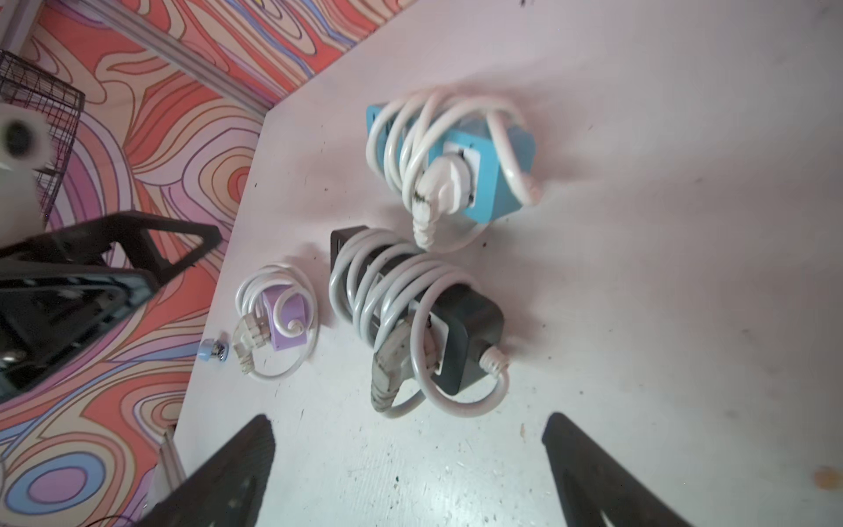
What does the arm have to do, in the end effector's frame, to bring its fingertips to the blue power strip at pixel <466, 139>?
1.3 inches to the right, 2.8 inches up, 5.0 inches forward

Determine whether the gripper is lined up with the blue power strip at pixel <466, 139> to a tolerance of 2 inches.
No

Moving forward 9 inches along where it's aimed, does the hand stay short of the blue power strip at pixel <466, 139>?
No

